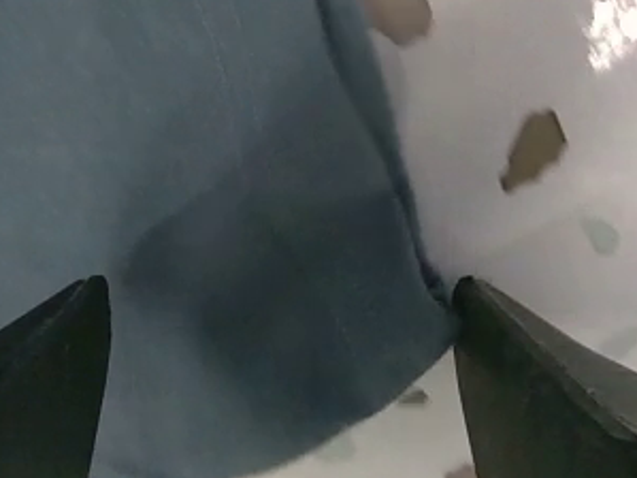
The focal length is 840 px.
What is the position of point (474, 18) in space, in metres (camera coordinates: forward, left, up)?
(0.135, -0.025, 0.036)

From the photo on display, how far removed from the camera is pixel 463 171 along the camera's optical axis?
14.5 cm

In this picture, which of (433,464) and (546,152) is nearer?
(546,152)

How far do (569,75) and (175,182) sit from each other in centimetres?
7.0

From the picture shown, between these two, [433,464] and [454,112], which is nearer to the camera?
[454,112]

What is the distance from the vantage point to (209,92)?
0.472 ft

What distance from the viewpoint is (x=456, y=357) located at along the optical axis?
0.481 ft

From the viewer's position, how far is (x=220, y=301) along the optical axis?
15.9cm

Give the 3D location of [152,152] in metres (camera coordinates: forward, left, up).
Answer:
(0.149, 0.030, 0.016)

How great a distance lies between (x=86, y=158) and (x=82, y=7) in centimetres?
2.7

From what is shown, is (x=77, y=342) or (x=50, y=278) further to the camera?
(x=50, y=278)

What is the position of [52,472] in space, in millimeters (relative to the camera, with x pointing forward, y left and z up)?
(113, 36, -31)

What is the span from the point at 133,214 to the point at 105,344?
0.081 ft

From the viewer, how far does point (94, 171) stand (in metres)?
0.151

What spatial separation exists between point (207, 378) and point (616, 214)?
0.269ft

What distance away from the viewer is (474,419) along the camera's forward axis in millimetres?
136

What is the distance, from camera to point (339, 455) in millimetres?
169

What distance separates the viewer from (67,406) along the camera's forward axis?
0.120 meters

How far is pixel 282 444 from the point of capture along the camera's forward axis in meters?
0.169

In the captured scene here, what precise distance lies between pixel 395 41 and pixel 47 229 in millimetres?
73

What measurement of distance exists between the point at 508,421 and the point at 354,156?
2.10 inches
